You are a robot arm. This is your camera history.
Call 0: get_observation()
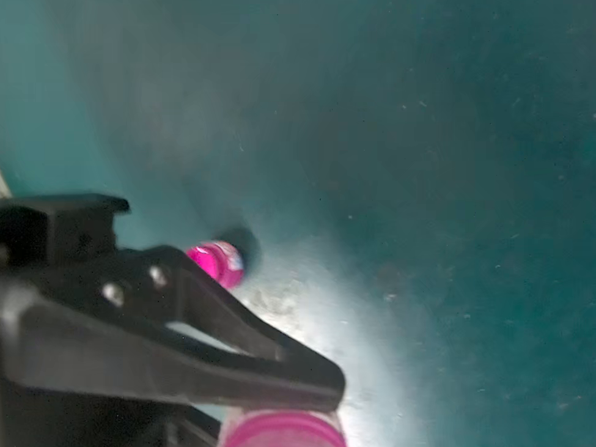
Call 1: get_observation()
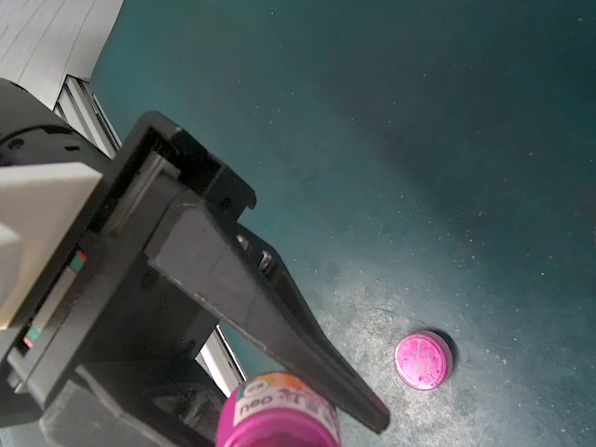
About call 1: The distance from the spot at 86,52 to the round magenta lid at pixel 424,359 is 21.4 inches.
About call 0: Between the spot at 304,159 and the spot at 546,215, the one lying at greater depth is the spot at 304,159.
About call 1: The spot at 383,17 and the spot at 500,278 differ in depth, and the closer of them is the spot at 500,278.
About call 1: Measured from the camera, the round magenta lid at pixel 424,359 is 10.1 inches away.
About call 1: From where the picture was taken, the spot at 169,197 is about 4.5 inches away.
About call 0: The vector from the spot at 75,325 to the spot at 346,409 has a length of 8.2 inches.
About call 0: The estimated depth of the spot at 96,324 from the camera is 3.7 inches.
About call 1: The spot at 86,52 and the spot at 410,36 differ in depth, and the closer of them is the spot at 410,36.
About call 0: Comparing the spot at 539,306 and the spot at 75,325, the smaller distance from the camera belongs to the spot at 75,325.
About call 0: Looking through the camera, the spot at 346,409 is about 10.2 inches away.
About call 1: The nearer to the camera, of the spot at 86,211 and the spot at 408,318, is the spot at 86,211.
